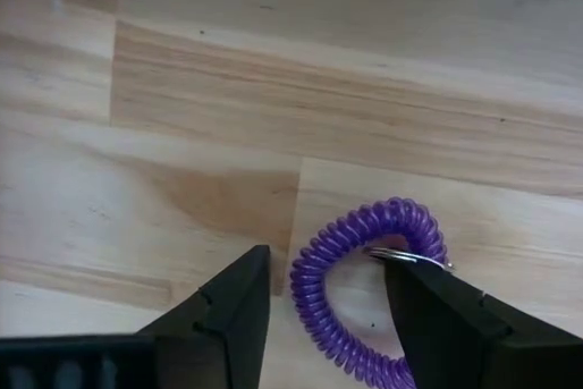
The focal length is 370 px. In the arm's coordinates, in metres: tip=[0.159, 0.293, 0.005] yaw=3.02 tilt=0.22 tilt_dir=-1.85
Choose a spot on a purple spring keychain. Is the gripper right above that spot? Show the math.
Purple spring keychain: at (358, 288)
Spot straight below the gripper: (332, 261)
Offset right in the image ~ 0.008 m
Offset up in the image ~ -0.010 m
Image right, in the arm's axes = (cos(yaw), sin(yaw)) = (cos(3.02), sin(3.02)) = (-0.993, 0.121)
Image up, in the arm's axes = (-sin(yaw), cos(yaw)) = (-0.121, -0.993)
Move = offset right * image right + offset up * image up = 0.008 * (-0.993, 0.121) + (-0.010) * (-0.121, -0.993) = (-0.007, 0.011) m
Goal = tip + move = (0.159, 0.293) + (-0.007, 0.011) = (0.152, 0.304) m
Distance to move = sqrt((-0.007)**2 + 0.011**2) = 0.013 m
Lined up (within 0.02 m)? 0.013 < 0.02, so yes
